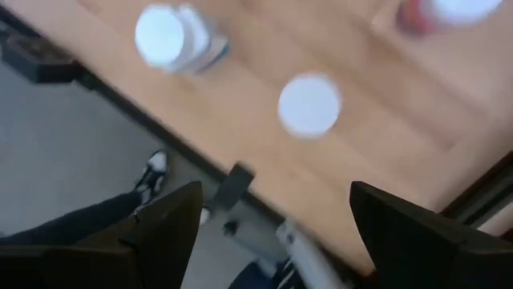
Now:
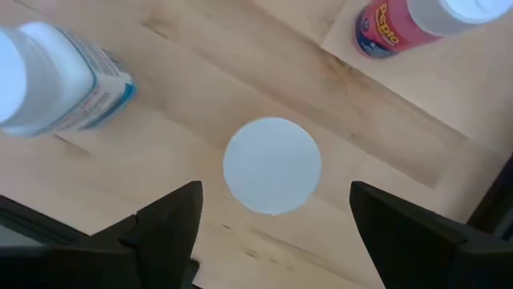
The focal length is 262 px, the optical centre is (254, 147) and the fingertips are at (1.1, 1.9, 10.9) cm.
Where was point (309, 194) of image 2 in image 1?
[328, 129]
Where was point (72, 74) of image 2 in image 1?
[200, 40]
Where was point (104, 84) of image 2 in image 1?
[213, 46]
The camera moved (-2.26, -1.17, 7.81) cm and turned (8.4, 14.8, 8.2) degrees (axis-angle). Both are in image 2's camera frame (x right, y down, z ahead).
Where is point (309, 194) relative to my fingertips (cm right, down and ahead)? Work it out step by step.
Same point in image 1: (328, 129)
Lens distortion: small
Corrected for the turn = (328, 129) rotated by (-8.4, -14.8, -8.2) degrees = (258, 162)
Disparity in x = 258 - 309 = -51 px
Pixels from centre = 258 - 254 = 4 px
Depth = (focal length * move right - pixels from centre * move ahead) / disparity = (262 * (-2.26) - 4 * 7.81) / (-51) = (-592.12 - 31.24) / (-51) = -623.36 / (-51) = 12.2 cm
Right of the camera = (x - centre x) * depth / focal length = (309 - 254) * 12.2 / 262 = 2.6 cm
Down from the camera = (y - centre y) * depth / focal length = (194 - 147) * 12.2 / 262 = 2.2 cm
From the fingertips = (right, down, depth) - fingertips = (2.6, 2.2, 12.2) - (1.1, 1.9, 10.9) = (1.5, 0.3, 1.3) cm
Would closing now pinch that exact spot? maybe
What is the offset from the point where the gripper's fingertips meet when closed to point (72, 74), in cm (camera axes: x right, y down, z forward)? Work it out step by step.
Same point in image 1: (200, 40)
Lens distortion: small
Corrected for the turn = (200, 40) rotated by (-8.4, -14.8, -8.2) degrees = (115, 89)
Disparity in x = 115 - 72 = 43 px
Pixels from centre = 115 - 254 = -139 px
Depth = (focal length * move right - pixels from centre * move ahead) / disparity = (262 * (-2.26) - (-139) * 7.81) / 43 = (-592.12 - (-1085.59)) / 43 = 493.47 / 43 = 11.5 cm
Right of the camera ≈ -8.1 cm
Down from the camera ≈ -3.3 cm
From the fingertips = (right, down, depth) - fingertips = (-8.1, -3.3, 11.5) - (1.1, 1.9, 10.9) = (-9.2, -5.2, 0.6) cm
Would closing now pinch that exact spot? no
